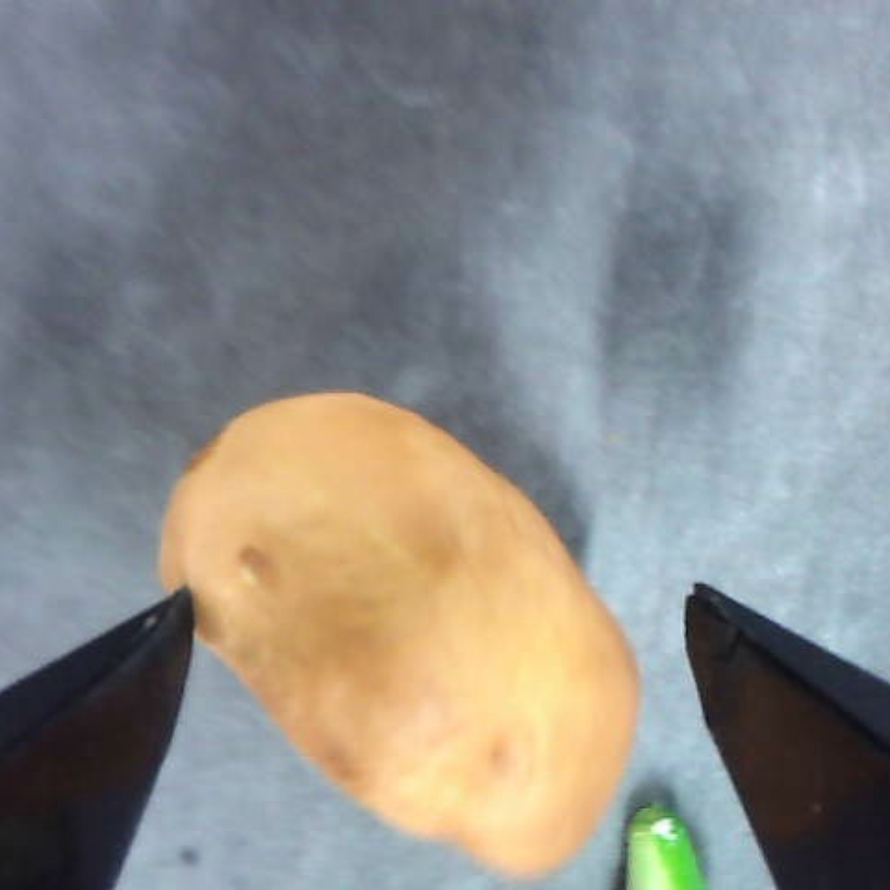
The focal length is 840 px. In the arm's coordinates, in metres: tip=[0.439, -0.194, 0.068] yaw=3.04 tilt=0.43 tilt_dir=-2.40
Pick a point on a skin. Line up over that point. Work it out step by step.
Skin: pixel (401, 631)
Spot straight below the gripper: (441, 616)
Gap right in the picture ≈ -0.008 m
Gap up in the picture ≈ 0.000 m
Picture right, in the arm's axes = (cos(yaw), sin(yaw)) = (cos(3.04), sin(3.04)) = (-0.995, 0.101)
Picture up, in the arm's axes = (-sin(yaw), cos(yaw)) = (-0.101, -0.995)
Move = gap right × picture right + gap up × picture up = -0.008 × (-0.995, 0.101) + 0.000 × (-0.101, -0.995) = (0.008, -0.001) m
Target = tip + move = (0.439, -0.194) + (0.008, -0.001) = (0.447, -0.195) m
Length of the move = √(0.008² + (-0.001)²) = 0.008 m
Lined up before moving (within 0.02 m)? 0.008 < 0.02, so yes
